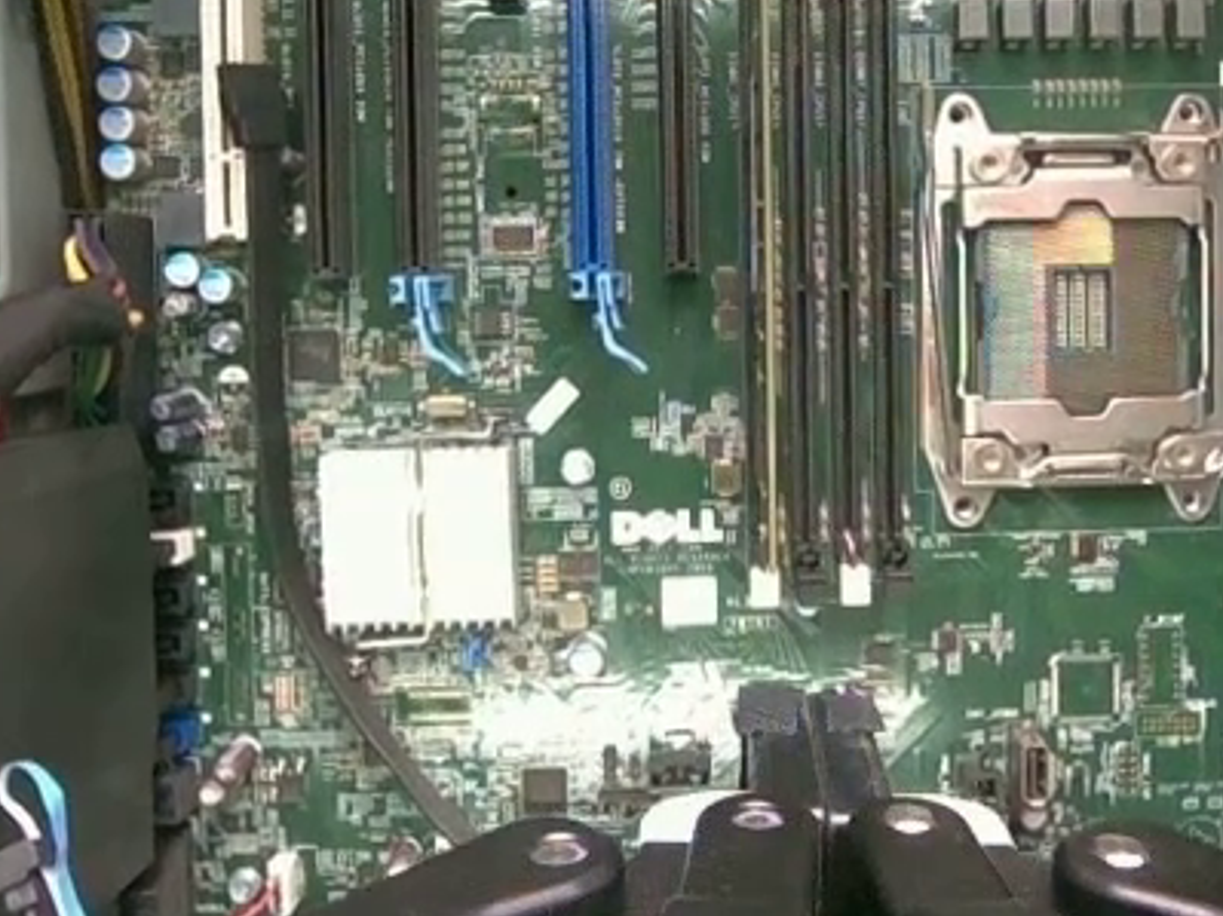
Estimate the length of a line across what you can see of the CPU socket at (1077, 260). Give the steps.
True size: about 8.5 cm
Opposite edges: (1076, 134), (1081, 486)
Size in the image = sqrt((1081 - 1076)^2 + (486 - 134)^2) = 352 px
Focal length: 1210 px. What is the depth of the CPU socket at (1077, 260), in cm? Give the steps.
Distance from the camera = focal length * true size / size in the image = 1210 * 8.5 / 352 = 29.2 cm
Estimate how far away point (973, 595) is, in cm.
29.5
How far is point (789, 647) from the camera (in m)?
0.293
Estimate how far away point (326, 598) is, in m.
0.280
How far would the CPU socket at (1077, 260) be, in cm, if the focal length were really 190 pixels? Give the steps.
Distance from the camera = focal length * true size / size in the image = 190 * 8.5 / 352 = 4.6 cm
